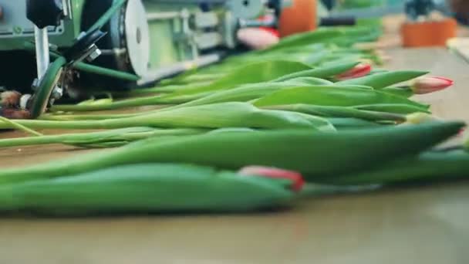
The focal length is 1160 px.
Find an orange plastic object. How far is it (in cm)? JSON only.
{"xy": [428, 33], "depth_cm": 218.5}
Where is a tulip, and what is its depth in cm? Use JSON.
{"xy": [275, 174], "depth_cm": 78.8}
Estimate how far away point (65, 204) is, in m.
0.822
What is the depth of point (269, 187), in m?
0.782
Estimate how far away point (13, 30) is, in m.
1.252
